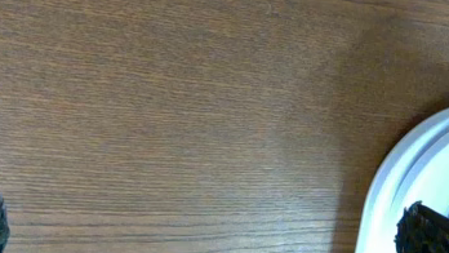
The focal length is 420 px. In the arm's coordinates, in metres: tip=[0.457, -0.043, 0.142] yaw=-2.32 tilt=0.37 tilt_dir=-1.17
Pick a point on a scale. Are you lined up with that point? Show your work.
Scale: pixel (403, 192)
Going straight down, the gripper lands at: (166, 104)
Error right in the image ≈ 0.133 m
Error up in the image ≈ -0.049 m
Image right, in the arm's axes = (cos(yaw), sin(yaw)) = (cos(-2.32), sin(-2.32)) = (-0.681, -0.732)
Image up, in the arm's axes = (-sin(yaw), cos(yaw)) = (0.732, -0.681)
Move = error right × image right + error up × image up = 0.133 × (-0.681, -0.732) + (-0.049) × (0.732, -0.681) = (-0.126, -0.064) m
Goal = tip + move = (0.457, -0.043) + (-0.126, -0.064) = (0.331, -0.107) m
Length of the move = √((-0.126)² + (-0.064)²) = 0.141 m
Lined up (within 0.02 m)? 0.141 ≥ 0.02, so no
